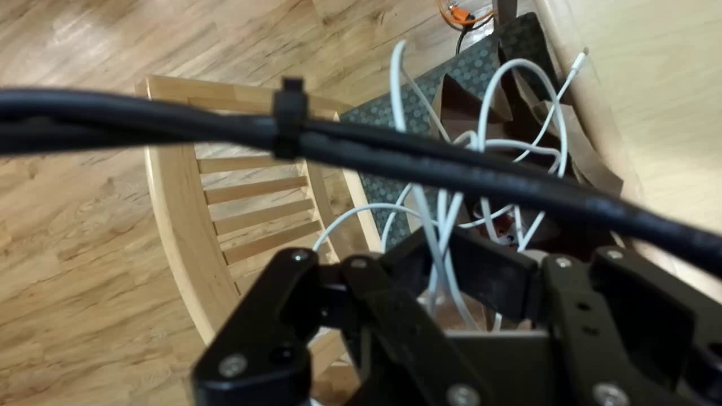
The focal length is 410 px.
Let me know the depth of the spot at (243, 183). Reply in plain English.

Roughly 0.68 m from the viewpoint.

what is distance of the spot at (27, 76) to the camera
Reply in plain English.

The depth is 1.88 m.

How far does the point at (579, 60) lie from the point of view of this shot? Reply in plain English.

The camera is 0.45 m from the point at (579, 60).

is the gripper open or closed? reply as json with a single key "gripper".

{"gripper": "open"}

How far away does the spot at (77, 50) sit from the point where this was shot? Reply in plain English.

I'd estimate 1.76 m.

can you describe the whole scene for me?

the camera looks down past a black gripper at a light wood floor, with a slatted wooden chair on the left and a pale wooden surface on the right. a tangle of white cable sits beyond the gripper, in front of some brown papery material and a dark patterned surface. a thick black cable runs across the view, blurry and close to the camera.

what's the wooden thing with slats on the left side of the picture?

it looks like a light wooden chair with a slatted back.

